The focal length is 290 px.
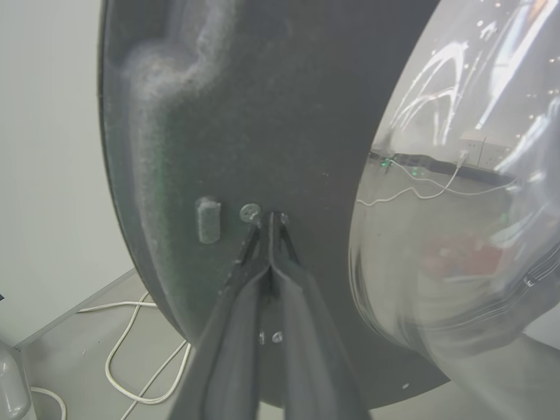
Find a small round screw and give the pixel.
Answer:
[249,213]

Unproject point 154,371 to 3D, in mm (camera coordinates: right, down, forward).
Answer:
(-281, 360, 638)

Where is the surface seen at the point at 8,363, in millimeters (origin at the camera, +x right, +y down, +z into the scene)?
(-582, 329, 589)

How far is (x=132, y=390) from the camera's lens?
0.608 metres

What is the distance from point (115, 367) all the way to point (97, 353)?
80 mm

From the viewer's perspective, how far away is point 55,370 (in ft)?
2.216

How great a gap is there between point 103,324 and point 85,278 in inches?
5.26

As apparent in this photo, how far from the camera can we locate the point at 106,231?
769 millimetres

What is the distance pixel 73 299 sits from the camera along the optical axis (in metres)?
0.761

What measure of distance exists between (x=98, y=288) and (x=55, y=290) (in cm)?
10.9

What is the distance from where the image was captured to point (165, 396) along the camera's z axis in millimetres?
585

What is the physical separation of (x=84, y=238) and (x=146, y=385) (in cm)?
39.2

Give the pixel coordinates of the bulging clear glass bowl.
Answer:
[448, 226]

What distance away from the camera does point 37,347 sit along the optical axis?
0.737 metres

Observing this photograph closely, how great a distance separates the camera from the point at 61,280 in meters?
0.721

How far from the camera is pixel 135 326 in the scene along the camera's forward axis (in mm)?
752
